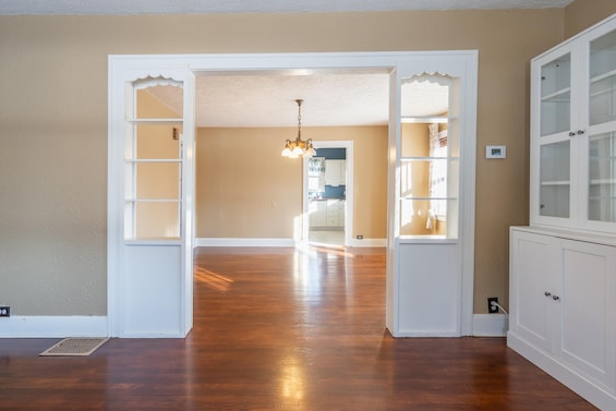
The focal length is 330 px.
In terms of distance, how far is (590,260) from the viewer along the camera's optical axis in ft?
6.35

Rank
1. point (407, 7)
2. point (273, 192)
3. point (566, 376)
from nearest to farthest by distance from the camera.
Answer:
point (566, 376) < point (407, 7) < point (273, 192)

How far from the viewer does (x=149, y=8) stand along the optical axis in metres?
2.55

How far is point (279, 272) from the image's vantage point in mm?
4909

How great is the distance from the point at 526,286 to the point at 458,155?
1.09 meters

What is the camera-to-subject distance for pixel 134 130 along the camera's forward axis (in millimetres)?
2838

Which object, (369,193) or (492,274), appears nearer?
(492,274)

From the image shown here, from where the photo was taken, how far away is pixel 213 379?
2078 millimetres

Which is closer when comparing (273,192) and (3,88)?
(3,88)

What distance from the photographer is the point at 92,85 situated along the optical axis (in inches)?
105

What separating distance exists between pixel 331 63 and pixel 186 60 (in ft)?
3.89

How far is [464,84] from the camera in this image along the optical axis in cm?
271

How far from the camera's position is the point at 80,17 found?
2.63m

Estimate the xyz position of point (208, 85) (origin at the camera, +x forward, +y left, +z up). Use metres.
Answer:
(4.32, 1.32, 1.59)

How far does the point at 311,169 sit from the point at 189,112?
8736 mm

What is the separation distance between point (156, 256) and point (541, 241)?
285cm

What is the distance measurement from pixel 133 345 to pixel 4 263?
1300mm

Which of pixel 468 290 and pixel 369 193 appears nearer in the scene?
pixel 468 290

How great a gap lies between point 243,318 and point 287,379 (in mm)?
1102

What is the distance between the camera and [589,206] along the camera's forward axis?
2.12m

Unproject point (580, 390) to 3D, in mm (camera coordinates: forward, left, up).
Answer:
(1988, -1570, -1068)

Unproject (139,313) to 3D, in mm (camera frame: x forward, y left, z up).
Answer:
(2693, 1385, -880)

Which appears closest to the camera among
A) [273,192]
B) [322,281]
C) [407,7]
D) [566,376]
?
[566,376]
